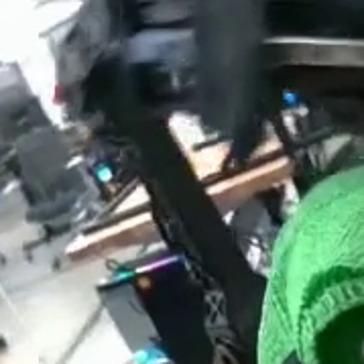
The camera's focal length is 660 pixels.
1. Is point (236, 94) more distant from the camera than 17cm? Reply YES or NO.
YES
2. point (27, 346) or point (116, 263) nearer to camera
Point (27, 346) and point (116, 263) differ in depth, and the closer of them is point (116, 263).
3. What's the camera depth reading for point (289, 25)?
The depth of point (289, 25) is 25.3cm.
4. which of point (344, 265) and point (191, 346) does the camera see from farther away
Out of point (344, 265) and point (191, 346), the one further from the camera is point (191, 346).
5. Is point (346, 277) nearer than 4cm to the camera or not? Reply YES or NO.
NO
